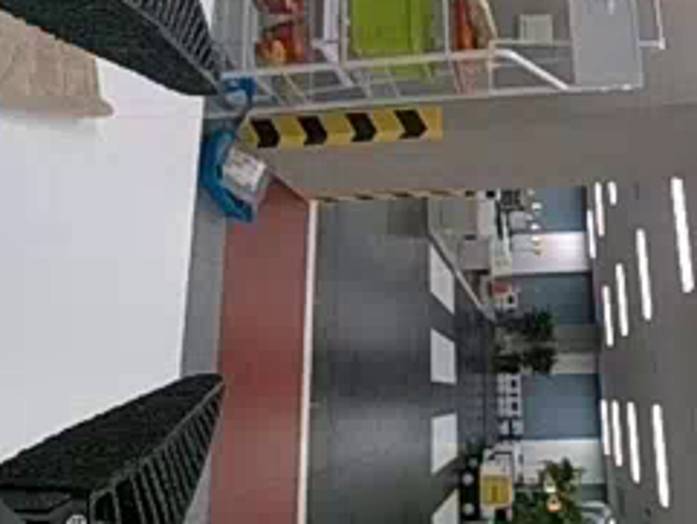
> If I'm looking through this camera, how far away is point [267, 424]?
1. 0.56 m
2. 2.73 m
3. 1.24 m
2
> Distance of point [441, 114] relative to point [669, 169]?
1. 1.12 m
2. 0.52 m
1
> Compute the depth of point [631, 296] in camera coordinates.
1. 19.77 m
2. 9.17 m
2
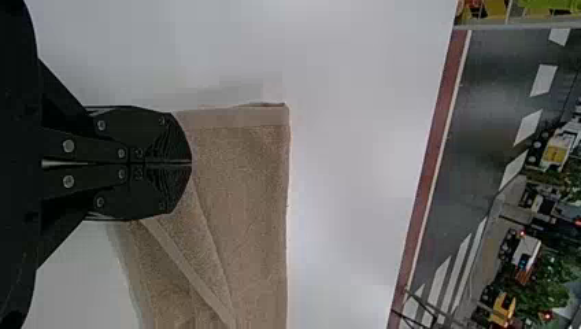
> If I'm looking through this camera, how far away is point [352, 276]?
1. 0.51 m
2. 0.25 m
1
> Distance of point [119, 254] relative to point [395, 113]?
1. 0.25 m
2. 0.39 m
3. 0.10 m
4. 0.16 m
2
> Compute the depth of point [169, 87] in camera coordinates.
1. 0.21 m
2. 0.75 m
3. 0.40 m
1
